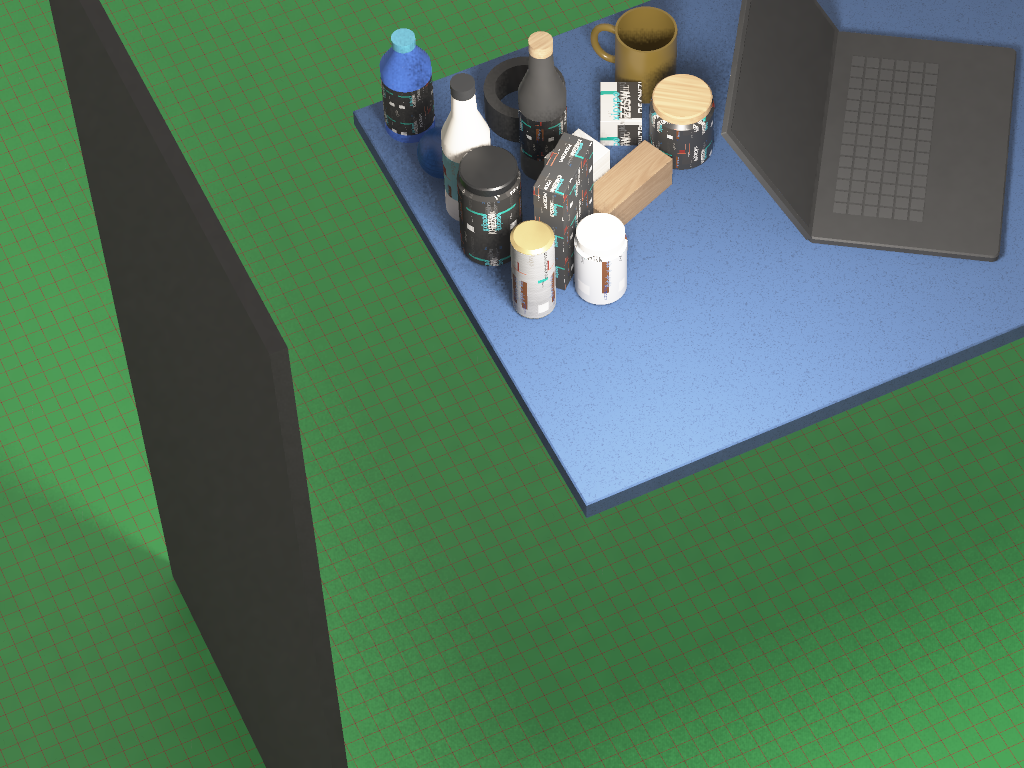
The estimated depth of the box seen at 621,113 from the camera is 4.0 meters.
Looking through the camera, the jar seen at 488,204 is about 3.8 meters away.
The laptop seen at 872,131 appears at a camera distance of 4.0 meters.
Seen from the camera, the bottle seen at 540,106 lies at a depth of 3.8 meters.
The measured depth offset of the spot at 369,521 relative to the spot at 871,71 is 0.7 meters.
